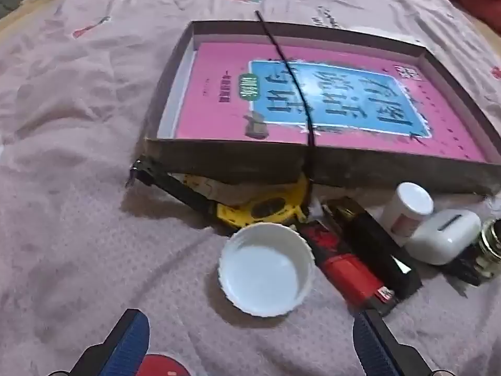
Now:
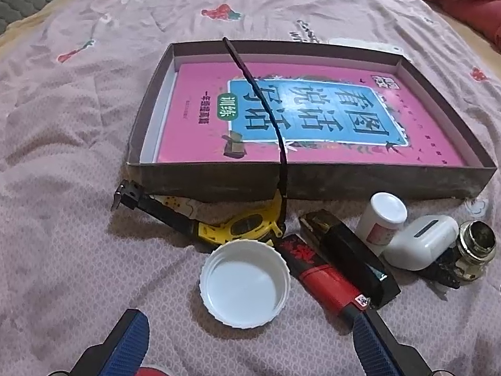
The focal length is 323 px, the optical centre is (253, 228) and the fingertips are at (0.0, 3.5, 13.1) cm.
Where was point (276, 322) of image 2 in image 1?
[296, 311]
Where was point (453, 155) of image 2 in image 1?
[475, 150]
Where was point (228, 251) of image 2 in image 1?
[250, 234]
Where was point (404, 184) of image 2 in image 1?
[427, 176]
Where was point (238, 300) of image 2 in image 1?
[258, 286]
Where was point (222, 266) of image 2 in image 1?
[243, 250]
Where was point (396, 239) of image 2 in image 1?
[419, 231]
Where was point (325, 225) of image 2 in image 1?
[349, 213]
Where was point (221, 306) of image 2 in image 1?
[240, 293]
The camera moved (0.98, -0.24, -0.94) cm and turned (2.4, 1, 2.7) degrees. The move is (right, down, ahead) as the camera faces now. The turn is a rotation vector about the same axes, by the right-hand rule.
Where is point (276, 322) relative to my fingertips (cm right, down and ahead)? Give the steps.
In image 1: (296, 311)
Lens distortion: small
With the camera's turn undone = (296, 311) rotated by (-2.4, -1, -2.7) degrees = (295, 323)
Shift in x = 295 − 276 = 19 px
Pixels from centre = 295 − 253 = 42 px
Depth = (focal length × move right − pixels from centre × move ahead) / shift = (323 × 0.98 − 42 × (-0.94)) / 19 = (316.54 − (-39.48)) / 19 = 356.02 / 19 = 18.7 cm
Right of the camera ≈ 1.3 cm
Down from the camera ≈ 5.6 cm
Offset = (right, down, depth) − fingertips = (1.3, 5.6, 18.7) − (0.0, 3.5, 13.1) = (1.3, 2.1, 5.6) cm
Is that point where the fingertips would close? no
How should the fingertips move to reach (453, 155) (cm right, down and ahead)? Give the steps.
In image 1: (475, 150)
Lens distortion: too large to triangulate
Depth ≈ 27.2 cm
Right of the camera ≈ 20.0 cm
Down from the camera ≈ -7.3 cm
Offset = (right, down, depth) − fingertips = (20.0, -7.3, 27.2) − (0.0, 3.5, 13.1) = (20.0, -10.8, 14.1) cm
Is that point where the fingertips would close? no
